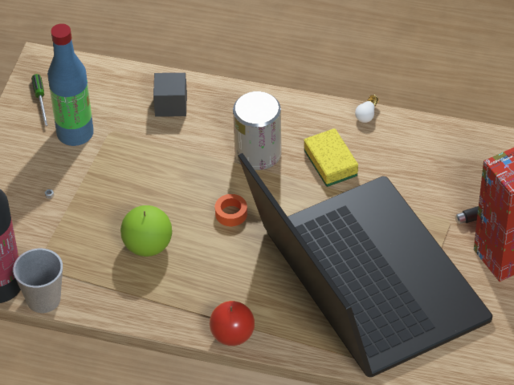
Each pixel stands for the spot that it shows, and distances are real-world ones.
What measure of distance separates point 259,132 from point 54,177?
1.110 feet

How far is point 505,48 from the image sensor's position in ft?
14.03

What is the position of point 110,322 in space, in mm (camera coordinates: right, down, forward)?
(-217, 193, 2771)

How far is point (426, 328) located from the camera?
2.73 meters

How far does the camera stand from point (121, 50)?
4297 millimetres

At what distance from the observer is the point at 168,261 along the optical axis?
9.320 feet

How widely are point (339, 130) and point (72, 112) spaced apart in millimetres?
428

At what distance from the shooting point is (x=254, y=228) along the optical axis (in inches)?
113.33

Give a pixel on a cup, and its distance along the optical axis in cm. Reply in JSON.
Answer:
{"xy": [39, 278], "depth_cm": 280.2}

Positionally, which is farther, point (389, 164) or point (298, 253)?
point (389, 164)

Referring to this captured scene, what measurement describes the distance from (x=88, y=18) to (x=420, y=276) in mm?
1772

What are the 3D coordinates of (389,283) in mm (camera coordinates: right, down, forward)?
(197, 136, 2790)

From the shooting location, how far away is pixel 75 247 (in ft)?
9.39

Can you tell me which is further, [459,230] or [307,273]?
[459,230]

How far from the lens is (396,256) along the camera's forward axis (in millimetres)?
2823

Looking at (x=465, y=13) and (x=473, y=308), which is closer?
(x=473, y=308)

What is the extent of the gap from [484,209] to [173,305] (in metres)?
0.48

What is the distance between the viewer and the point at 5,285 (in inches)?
109.15
